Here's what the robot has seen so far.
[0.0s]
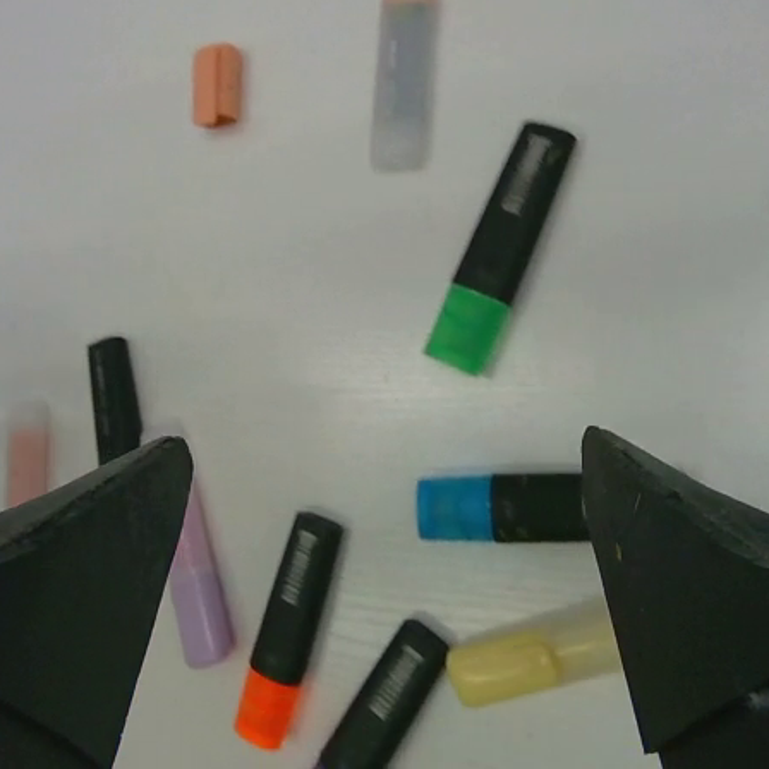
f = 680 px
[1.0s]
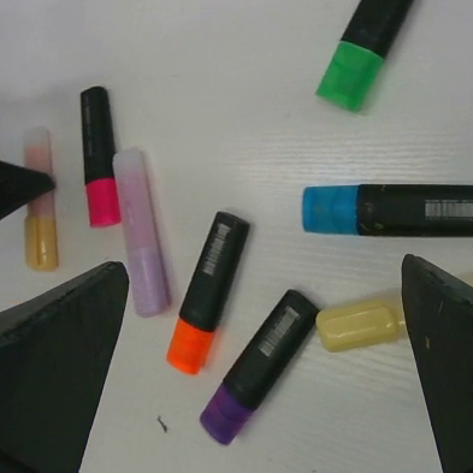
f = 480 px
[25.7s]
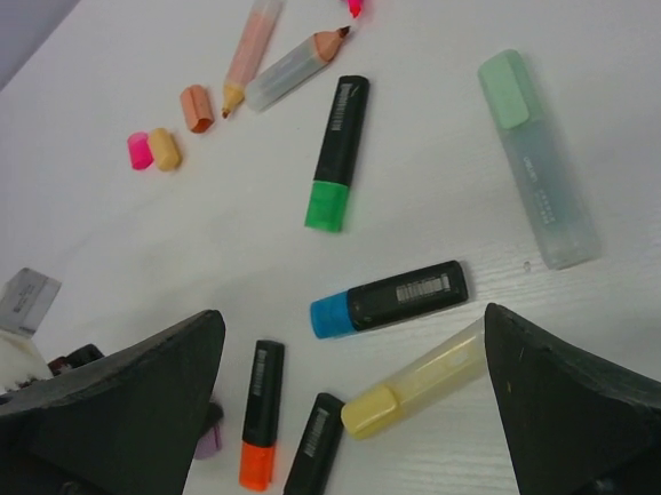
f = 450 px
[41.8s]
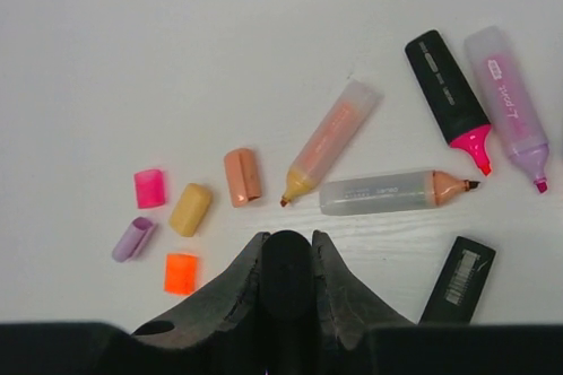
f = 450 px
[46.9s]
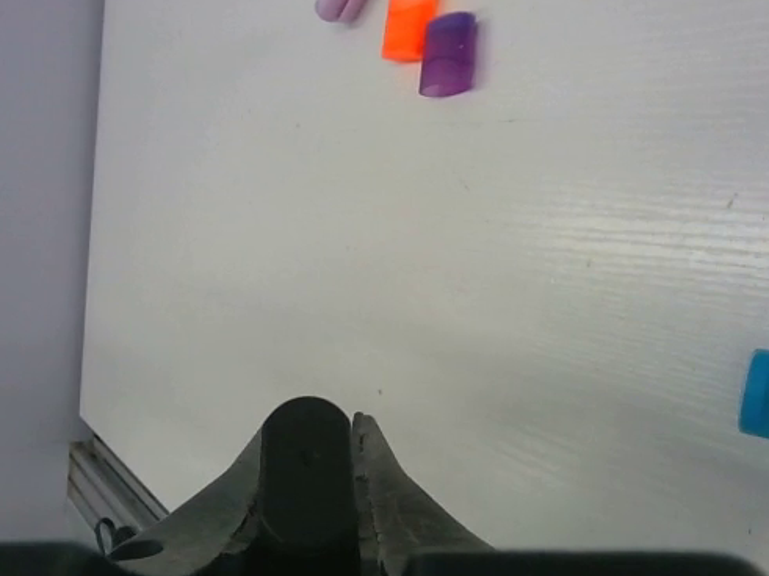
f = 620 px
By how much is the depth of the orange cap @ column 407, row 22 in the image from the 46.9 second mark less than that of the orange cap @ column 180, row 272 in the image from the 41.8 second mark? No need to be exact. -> 71mm.
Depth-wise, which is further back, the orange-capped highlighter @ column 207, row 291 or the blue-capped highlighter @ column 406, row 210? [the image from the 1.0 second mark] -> The orange-capped highlighter.
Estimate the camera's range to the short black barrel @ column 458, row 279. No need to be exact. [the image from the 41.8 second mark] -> 263mm.
